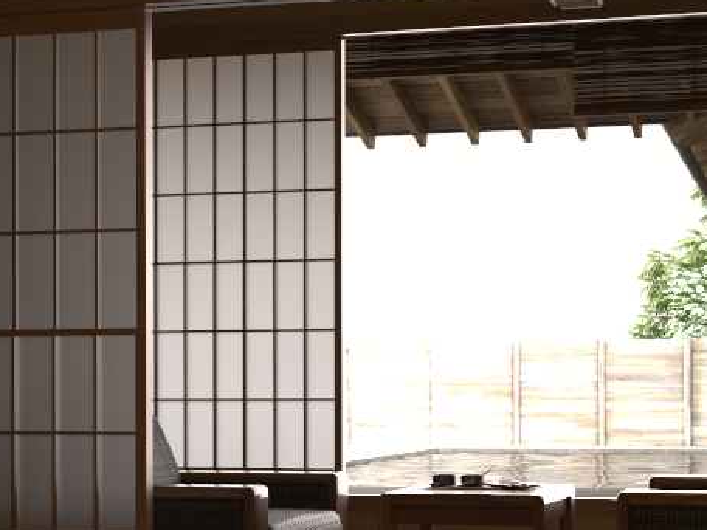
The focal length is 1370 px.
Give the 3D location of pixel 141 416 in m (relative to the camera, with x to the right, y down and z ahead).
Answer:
(-0.61, 0.44, 4.05)

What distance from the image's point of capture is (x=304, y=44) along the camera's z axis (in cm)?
581

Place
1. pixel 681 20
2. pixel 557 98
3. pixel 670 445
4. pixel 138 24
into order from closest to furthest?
1. pixel 138 24
2. pixel 681 20
3. pixel 557 98
4. pixel 670 445

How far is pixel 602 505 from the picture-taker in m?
5.22

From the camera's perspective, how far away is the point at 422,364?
1185 centimetres

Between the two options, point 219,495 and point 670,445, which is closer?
point 219,495

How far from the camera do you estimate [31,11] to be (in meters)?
4.26

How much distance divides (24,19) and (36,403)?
381cm

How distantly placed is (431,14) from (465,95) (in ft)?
4.78

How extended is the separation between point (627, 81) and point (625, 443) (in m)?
6.31

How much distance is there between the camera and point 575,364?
1141 centimetres

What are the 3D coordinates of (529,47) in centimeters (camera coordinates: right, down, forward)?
(71, -87, 555)

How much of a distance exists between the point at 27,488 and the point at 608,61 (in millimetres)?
3620

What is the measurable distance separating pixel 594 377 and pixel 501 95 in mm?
4865

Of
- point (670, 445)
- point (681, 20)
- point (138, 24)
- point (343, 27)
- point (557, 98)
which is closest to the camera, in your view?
point (138, 24)

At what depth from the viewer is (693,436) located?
11.0 m

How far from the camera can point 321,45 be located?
5790 millimetres

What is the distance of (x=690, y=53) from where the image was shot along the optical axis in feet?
17.6

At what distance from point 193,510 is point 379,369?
25.2 feet

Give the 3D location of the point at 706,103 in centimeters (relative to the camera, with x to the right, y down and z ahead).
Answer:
(137, -63, 530)

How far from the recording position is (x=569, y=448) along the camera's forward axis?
10.8 m

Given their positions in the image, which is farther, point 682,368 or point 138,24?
point 682,368
